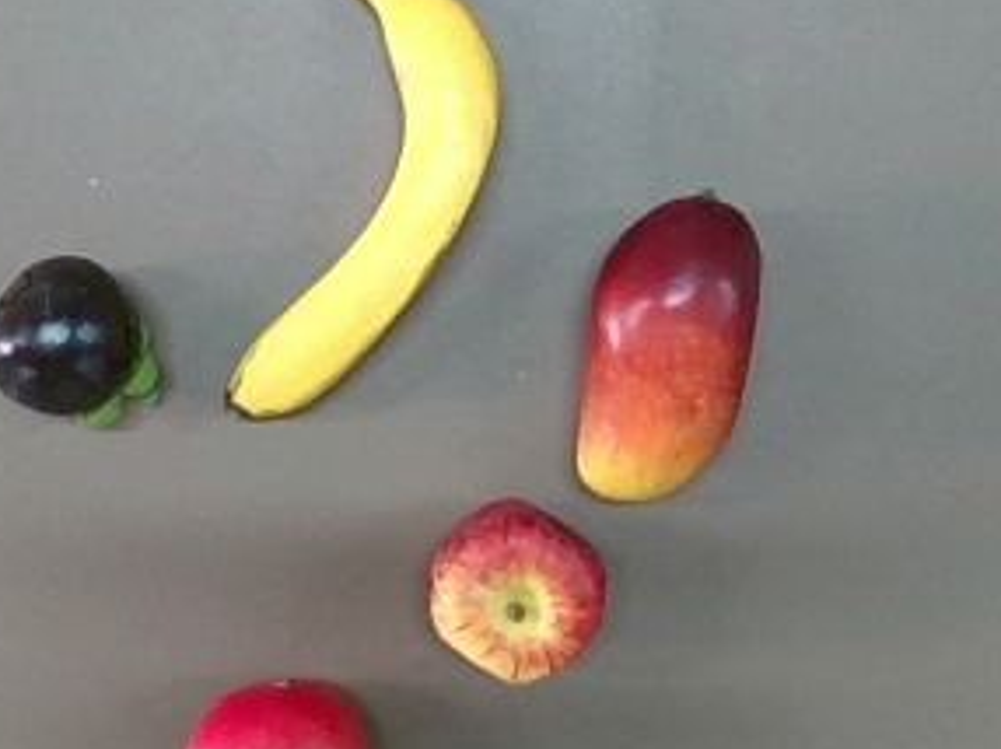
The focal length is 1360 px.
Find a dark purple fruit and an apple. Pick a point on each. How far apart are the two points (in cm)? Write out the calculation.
Dark purple fruit: at (64, 341), depth ≈ 51.8 cm
Apple: at (516, 586), depth ≈ 51.8 cm
Difference in the image plane ≈ 19.6 cm
Depth difference = 51.8 − 51.8 = 0.0 cm
Total distance = √(difference in the image plane² + depth difference²) = √(19.6² + 0.0²) = 19.6 cm
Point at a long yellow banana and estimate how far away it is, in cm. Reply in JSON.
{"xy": [320, 337], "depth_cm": 52.9}
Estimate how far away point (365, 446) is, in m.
0.571
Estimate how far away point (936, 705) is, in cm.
57.9
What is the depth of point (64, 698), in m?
0.595
